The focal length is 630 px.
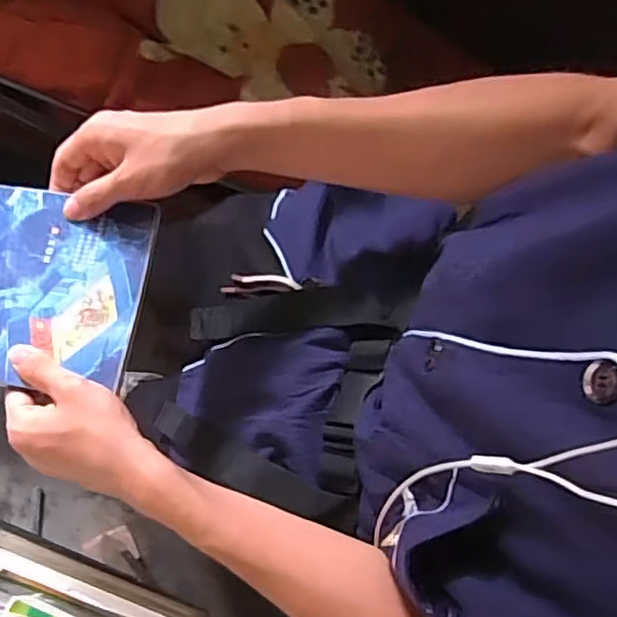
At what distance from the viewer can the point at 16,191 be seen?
0.459 meters

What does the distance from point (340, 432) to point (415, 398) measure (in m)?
0.086

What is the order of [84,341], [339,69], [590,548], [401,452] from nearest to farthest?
1. [590,548]
2. [401,452]
3. [84,341]
4. [339,69]

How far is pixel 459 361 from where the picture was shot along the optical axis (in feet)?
1.124

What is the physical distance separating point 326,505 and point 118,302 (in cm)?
20.3

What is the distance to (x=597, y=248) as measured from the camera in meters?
0.297

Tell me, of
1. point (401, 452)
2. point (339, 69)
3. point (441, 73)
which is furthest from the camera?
point (441, 73)

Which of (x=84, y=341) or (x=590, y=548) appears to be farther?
(x=84, y=341)

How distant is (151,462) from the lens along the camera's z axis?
0.373 meters

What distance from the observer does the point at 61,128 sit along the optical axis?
999 mm

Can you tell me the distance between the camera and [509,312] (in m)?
0.325

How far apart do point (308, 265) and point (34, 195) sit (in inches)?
8.82

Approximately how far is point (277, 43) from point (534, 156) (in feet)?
2.510

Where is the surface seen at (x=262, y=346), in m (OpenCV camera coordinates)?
(-0.041, 0.034, 0.518)

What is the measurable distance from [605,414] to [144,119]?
0.333 metres

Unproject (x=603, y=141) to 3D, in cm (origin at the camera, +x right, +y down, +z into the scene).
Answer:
(15.4, -8.6, 41.0)

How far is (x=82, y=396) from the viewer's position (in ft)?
1.256

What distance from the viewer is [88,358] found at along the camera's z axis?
41.4cm

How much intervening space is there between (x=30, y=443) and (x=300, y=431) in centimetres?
19.0

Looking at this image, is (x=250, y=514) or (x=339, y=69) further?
(x=339, y=69)

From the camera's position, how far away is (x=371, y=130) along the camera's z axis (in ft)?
1.426

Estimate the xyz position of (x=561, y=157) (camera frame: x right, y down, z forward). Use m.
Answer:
(0.141, -0.083, 0.433)
